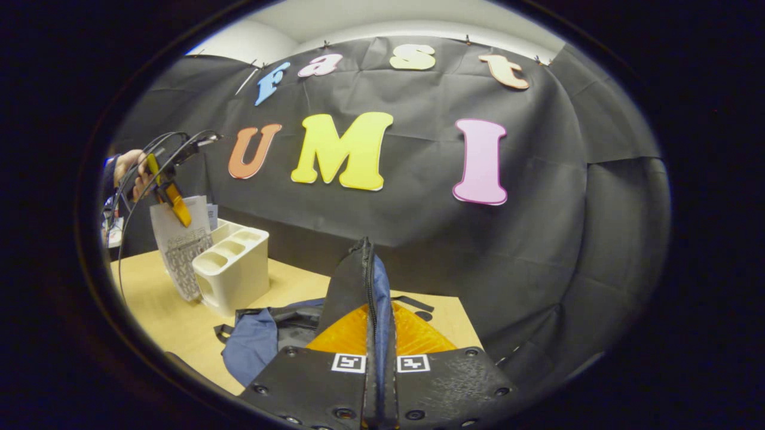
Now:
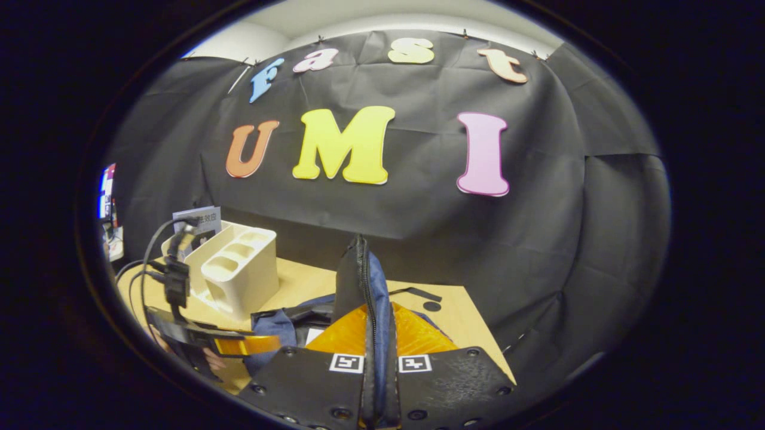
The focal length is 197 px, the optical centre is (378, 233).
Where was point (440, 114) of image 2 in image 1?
[438, 121]
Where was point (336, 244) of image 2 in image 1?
[329, 249]
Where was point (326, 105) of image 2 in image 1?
[326, 110]
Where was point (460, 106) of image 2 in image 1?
[459, 112]
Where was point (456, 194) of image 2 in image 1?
[452, 202]
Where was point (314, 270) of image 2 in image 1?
[306, 274]
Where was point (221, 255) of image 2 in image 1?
[213, 250]
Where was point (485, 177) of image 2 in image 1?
[482, 185]
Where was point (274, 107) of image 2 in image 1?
[278, 111]
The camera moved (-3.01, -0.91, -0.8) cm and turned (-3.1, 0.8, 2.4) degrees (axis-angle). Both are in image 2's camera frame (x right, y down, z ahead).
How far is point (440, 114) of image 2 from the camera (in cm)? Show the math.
In image 1: (438, 121)
Lens distortion: too large to triangulate
Estimated depth ≈ 50.6 cm
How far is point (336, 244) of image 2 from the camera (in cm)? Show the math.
In image 1: (329, 249)
Lens distortion: small
Corrected for the turn = (329, 249) rotated by (3.1, -0.8, -2.4) degrees = (327, 240)
Disparity in x = 327 - 336 = -9 px, too small to triangulate
Estimated depth ≈ 66.3 cm
